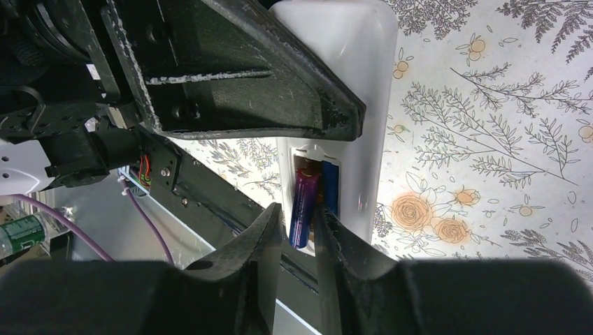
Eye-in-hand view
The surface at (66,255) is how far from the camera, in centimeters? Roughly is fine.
Around 76 centimeters.
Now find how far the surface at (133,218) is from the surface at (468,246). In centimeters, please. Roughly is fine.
Around 55 centimeters.
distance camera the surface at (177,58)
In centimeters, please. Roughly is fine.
Looks like 12 centimeters.
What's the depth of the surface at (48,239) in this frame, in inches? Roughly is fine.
Roughly 26 inches from the viewpoint.
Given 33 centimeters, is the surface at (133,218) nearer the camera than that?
No.
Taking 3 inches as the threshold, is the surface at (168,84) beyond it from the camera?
Yes.
